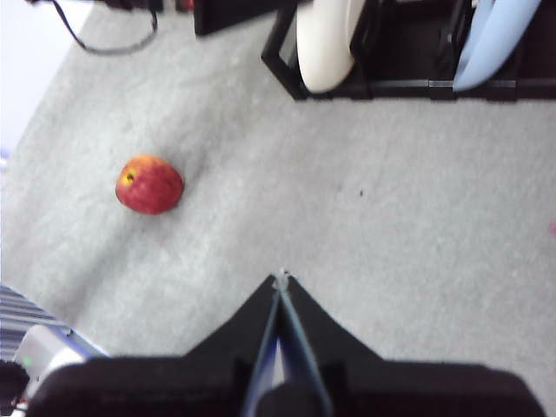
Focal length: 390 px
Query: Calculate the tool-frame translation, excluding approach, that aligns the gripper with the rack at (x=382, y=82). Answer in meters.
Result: 0.100 meters right, then 0.046 meters up
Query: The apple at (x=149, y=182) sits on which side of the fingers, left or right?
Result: left
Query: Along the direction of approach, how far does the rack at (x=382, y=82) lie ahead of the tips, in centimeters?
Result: 30.0 centimeters
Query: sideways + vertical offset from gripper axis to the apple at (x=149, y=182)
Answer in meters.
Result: 0.158 meters left, then 0.068 meters down
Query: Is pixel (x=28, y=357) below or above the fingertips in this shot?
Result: below
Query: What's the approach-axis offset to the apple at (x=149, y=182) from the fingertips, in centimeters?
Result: 32.7 centimeters
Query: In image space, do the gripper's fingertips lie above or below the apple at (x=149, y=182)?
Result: below
